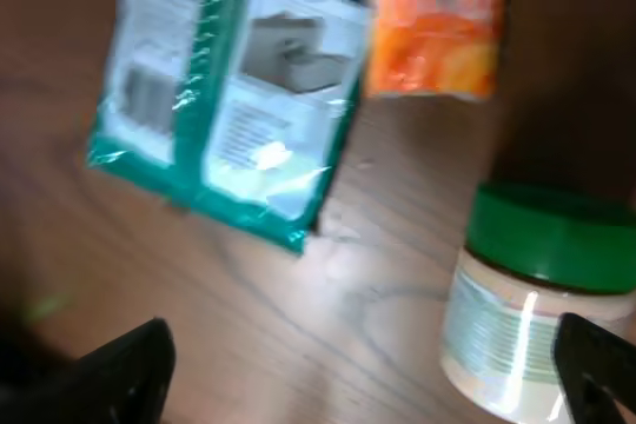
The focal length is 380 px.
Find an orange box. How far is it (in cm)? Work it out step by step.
Position in the image: (437, 47)
Edge pixels: (373, 45), (499, 50)
Size in the image = √((499 - 373)² + (50 - 45)²) = 126 px
Actual size ≈ 5.0 cm
Distance from the camera = focal length × actual size / size in the image = 380 × 5.0 / 126 = 15.1 cm
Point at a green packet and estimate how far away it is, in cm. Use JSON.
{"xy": [225, 118], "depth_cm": 19.2}
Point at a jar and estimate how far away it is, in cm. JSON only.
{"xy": [547, 299], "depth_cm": 13.0}
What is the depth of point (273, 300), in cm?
23.2
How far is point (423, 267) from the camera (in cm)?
20.7
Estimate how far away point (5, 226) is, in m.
0.266
